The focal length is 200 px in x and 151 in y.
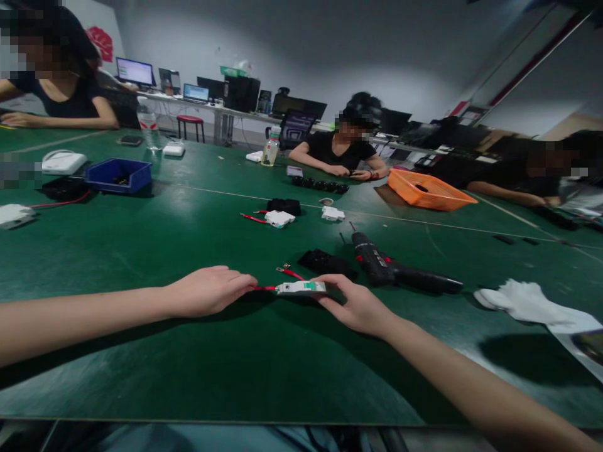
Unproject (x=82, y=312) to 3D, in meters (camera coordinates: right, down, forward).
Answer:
(-0.250, 0.133, 0.183)

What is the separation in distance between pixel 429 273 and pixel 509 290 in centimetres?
21.0

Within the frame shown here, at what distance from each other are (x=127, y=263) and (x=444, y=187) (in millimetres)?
1303

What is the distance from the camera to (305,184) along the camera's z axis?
806 mm

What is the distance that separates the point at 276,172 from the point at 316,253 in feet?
2.048

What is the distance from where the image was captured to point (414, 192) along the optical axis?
92.3 centimetres

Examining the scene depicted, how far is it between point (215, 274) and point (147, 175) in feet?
1.618

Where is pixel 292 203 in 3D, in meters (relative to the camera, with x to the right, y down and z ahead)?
(-0.029, -0.091, 0.600)

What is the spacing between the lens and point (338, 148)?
4.035 ft

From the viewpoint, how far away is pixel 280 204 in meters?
0.582

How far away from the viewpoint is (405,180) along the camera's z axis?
39.31 inches

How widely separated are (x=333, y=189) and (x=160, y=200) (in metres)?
0.623

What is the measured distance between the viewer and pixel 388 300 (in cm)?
41.5

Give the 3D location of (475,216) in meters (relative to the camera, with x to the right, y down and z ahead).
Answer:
(0.784, -0.056, 1.051)

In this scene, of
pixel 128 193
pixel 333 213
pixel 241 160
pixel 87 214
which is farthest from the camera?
pixel 241 160

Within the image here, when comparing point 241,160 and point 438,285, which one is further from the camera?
point 241,160

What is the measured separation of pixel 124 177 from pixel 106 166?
5.1 cm

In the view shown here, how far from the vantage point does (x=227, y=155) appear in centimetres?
91.9

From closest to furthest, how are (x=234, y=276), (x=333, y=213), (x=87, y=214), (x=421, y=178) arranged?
1. (x=234, y=276)
2. (x=87, y=214)
3. (x=333, y=213)
4. (x=421, y=178)

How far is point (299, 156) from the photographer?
1.081 metres

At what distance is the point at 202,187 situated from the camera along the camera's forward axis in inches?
23.72

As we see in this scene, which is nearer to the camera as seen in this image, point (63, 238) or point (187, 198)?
point (63, 238)

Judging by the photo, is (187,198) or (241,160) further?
(241,160)
